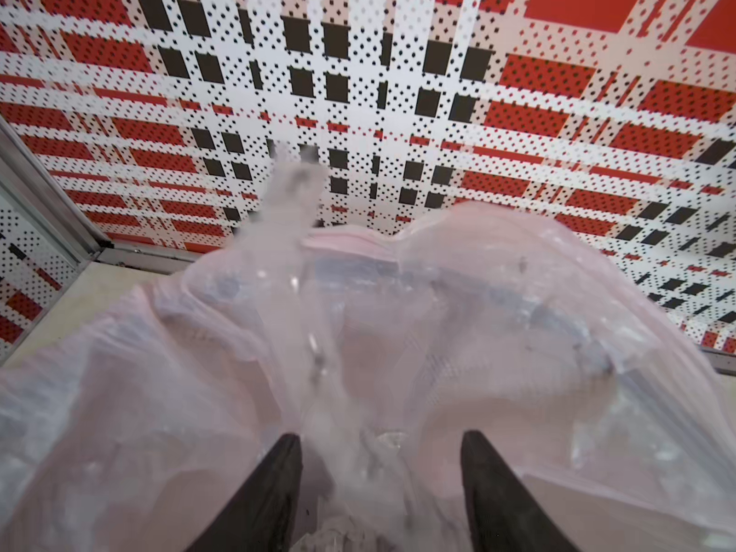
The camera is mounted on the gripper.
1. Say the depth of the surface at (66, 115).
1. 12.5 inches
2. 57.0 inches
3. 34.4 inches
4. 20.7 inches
1. 12.5 inches
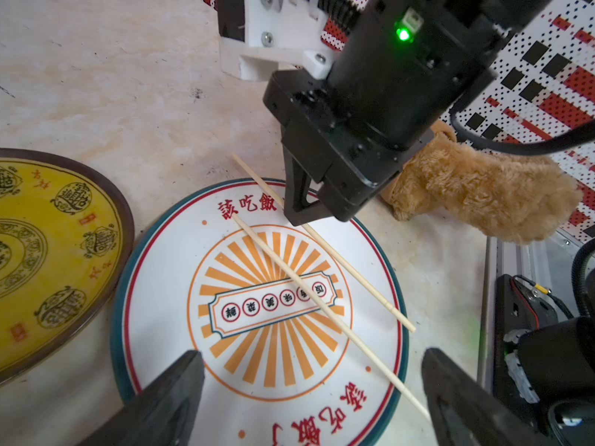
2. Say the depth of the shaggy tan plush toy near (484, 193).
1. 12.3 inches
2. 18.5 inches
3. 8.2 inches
3. 8.2 inches
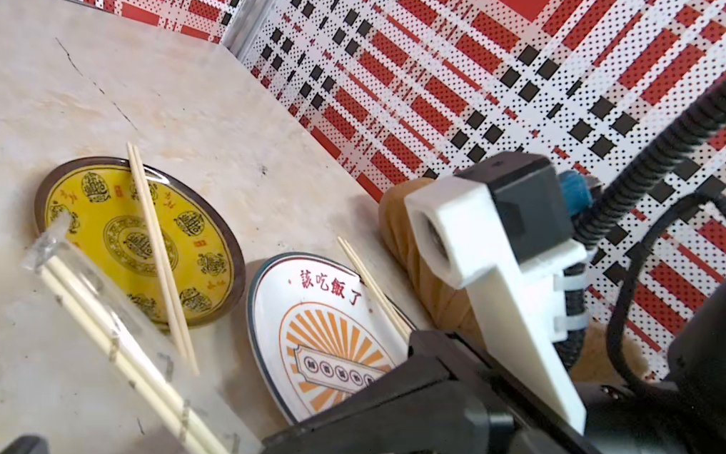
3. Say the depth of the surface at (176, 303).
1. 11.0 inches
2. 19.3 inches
1. 11.0 inches
